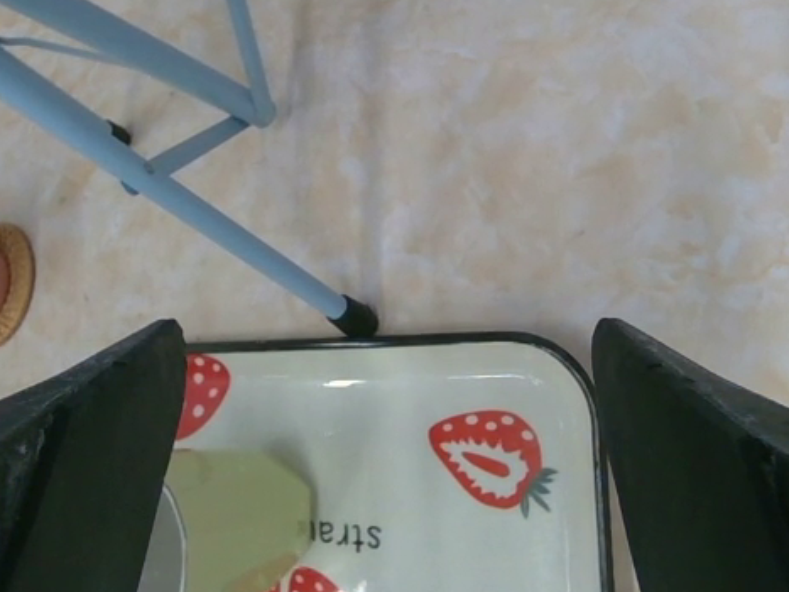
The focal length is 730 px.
Along the direction of approach, how far does the white strawberry tray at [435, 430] lie ahead of the tips? Reply in plain English. Answer: Roughly 0.086 metres ahead of the tips.
can u tell if the white strawberry tray is left or right of gripper
Reply in plain English. Answer: For the white strawberry tray, it's right.
